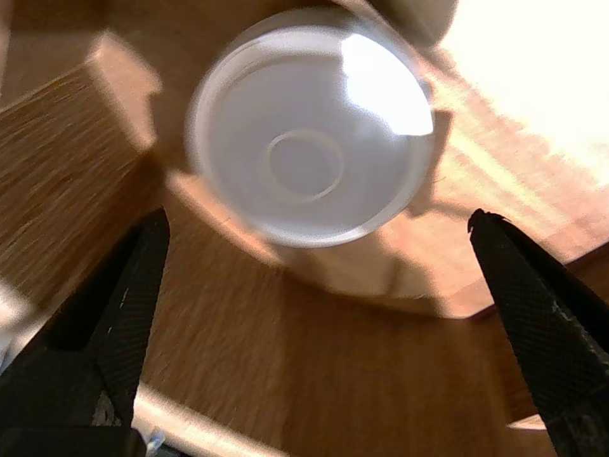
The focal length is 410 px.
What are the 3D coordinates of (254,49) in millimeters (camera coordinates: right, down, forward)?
(-17, -59, 134)

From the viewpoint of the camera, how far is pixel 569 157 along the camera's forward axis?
0.622 feet

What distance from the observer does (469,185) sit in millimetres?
204

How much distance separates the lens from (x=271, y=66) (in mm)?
135

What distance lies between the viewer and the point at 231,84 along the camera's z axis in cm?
13.8

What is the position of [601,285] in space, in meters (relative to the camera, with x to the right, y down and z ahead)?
(0.139, 0.027, 0.201)

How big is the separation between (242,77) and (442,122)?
96 mm

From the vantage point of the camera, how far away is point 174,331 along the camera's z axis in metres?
0.183

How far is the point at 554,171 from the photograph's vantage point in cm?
19.5

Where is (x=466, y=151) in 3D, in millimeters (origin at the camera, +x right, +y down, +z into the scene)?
(74, -35, 194)

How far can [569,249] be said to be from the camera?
0.215 metres

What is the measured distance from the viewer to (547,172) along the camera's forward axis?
0.195 metres

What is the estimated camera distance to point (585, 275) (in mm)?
211
